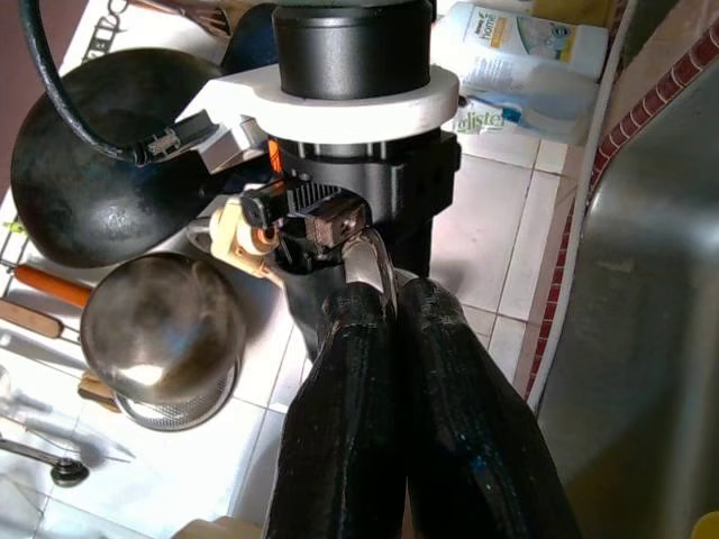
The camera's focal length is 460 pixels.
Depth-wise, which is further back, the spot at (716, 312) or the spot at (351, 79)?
Seen from the camera, of the spot at (716, 312) and the spot at (351, 79) the further one is the spot at (716, 312).

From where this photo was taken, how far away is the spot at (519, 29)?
Relative to the camera, the spot at (519, 29) sits at a depth of 54.5 cm.

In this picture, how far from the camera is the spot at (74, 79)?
The camera depth at the spot at (74, 79) is 46.8 cm.

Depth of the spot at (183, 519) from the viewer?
The spot at (183, 519) sits 54.9 cm from the camera.

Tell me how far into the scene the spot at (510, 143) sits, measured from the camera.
Along the camera's viewing axis, the spot at (510, 143) is 60.0 cm out.

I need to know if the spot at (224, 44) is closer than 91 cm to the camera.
Yep.

